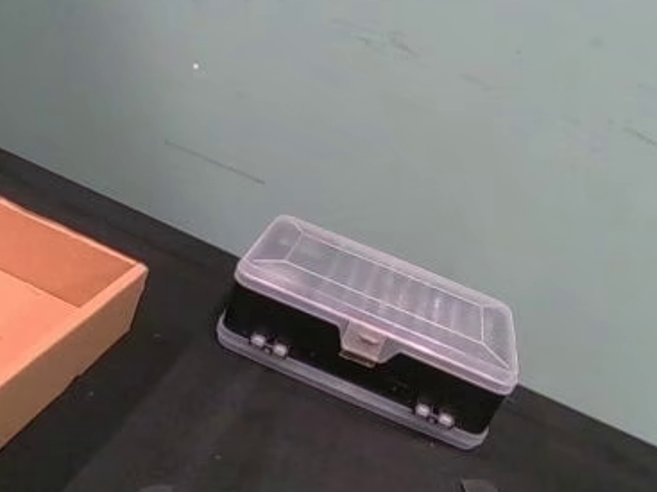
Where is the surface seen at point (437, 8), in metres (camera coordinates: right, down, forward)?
(0.098, -0.215, 0.652)

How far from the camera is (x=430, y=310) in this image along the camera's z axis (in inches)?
15.83

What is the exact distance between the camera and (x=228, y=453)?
313 millimetres

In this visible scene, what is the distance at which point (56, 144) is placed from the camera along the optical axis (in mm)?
806

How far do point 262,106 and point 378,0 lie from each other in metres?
0.15

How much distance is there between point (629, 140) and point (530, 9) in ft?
0.47

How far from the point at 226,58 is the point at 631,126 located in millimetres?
386

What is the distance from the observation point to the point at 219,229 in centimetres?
79.0

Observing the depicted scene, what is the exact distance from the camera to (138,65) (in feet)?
2.44

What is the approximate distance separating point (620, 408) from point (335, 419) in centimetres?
48.1

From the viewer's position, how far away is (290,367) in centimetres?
37.4

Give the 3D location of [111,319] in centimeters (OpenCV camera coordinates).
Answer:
(-10.3, 3.5, 32.7)

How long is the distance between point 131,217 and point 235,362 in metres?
0.15

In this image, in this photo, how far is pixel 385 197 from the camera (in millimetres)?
726

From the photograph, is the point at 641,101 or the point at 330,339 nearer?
the point at 330,339

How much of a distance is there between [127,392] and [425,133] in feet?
1.48

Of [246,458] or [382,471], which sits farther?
[382,471]

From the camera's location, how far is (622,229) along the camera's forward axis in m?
0.68

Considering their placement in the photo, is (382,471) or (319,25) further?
(319,25)

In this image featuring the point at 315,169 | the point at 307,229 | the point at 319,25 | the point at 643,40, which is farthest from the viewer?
the point at 315,169

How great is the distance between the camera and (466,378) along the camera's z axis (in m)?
0.36

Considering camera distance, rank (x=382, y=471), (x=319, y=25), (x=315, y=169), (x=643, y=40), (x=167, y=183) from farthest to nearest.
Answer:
(x=167, y=183) → (x=315, y=169) → (x=319, y=25) → (x=643, y=40) → (x=382, y=471)

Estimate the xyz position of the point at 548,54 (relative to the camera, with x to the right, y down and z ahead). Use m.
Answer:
(0.193, -0.169, 0.643)
